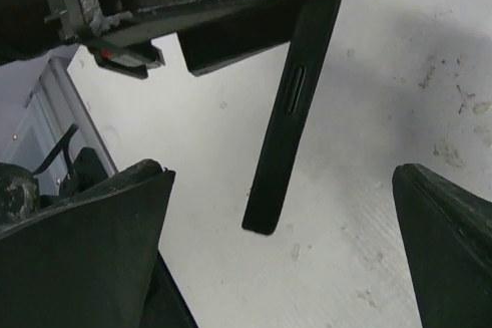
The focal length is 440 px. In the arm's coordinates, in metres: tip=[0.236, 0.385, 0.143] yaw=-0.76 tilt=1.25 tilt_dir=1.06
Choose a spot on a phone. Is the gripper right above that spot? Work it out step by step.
Phone: at (292, 91)
Going straight down, the gripper lands at: (279, 169)
Error right in the image ≈ 0.009 m
Error up in the image ≈ 0.025 m
Image right, in the arm's axes = (cos(yaw), sin(yaw)) = (cos(-0.76), sin(-0.76)) = (0.725, -0.689)
Image up, in the arm's axes = (-sin(yaw), cos(yaw)) = (0.689, 0.725)
Move = error right × image right + error up × image up = 0.009 × (0.725, -0.689) + 0.025 × (0.689, 0.725) = (0.024, 0.012) m
Target = tip + move = (0.236, 0.385) + (0.024, 0.012) = (0.260, 0.397) m
Distance to move = √(0.024² + 0.012²) = 0.027 m
Lined up (within 0.02 m)? 0.027 ≥ 0.02, so no
